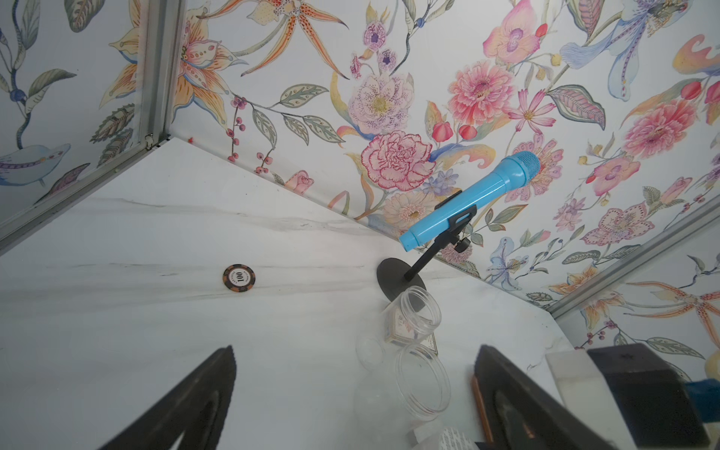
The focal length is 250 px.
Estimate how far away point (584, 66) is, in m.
0.46
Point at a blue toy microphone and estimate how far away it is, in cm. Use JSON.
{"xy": [443, 224], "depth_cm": 36.9}
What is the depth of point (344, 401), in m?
0.30
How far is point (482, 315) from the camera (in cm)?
58.8
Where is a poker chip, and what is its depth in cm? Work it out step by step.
Pixel: (238, 275)
Endpoints: (224, 270), (253, 285)
Size in the image = sqrt((253 - 224)**2 + (285 - 270)**2) = 33 px
True size ~ 4.1 cm
Distance = focal length * true size / size in the image = 250 * 4.1 / 33 = 31.1 cm
